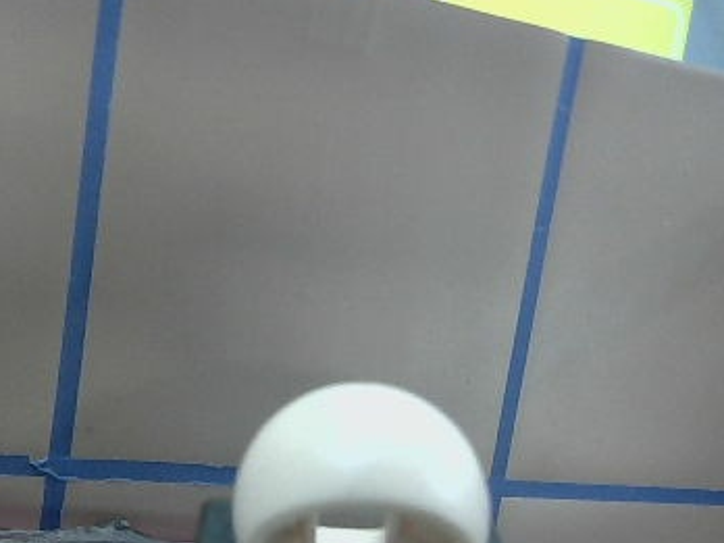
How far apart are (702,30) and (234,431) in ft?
5.60

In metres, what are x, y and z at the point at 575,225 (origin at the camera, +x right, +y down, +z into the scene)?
(0.116, -0.024, 0.542)

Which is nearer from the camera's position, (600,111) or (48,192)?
(48,192)

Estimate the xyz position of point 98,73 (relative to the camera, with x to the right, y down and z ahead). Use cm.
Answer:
(-11.7, -8.8, 42.7)

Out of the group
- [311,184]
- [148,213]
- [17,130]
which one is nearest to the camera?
[17,130]

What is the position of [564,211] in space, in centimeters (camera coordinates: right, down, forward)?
(10.9, -3.2, 53.9)

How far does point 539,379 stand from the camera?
54.0cm

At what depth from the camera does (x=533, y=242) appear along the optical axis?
1.746 feet

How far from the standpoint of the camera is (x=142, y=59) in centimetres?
43.5

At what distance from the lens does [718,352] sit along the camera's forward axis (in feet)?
1.94

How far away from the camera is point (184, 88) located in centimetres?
44.4

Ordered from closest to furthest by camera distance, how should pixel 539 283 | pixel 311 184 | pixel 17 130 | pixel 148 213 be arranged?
1. pixel 17 130
2. pixel 148 213
3. pixel 311 184
4. pixel 539 283

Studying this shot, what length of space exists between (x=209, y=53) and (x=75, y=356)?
15.4 cm

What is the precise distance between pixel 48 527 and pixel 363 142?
0.24 meters

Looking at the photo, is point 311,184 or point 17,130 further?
point 311,184

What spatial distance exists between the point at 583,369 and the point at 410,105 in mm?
179

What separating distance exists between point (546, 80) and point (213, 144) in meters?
0.19

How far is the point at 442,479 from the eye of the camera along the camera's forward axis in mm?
119

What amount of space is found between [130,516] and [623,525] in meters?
0.29

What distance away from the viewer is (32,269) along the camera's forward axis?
1.382ft

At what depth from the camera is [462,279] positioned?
517 millimetres

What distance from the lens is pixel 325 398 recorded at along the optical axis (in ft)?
0.41
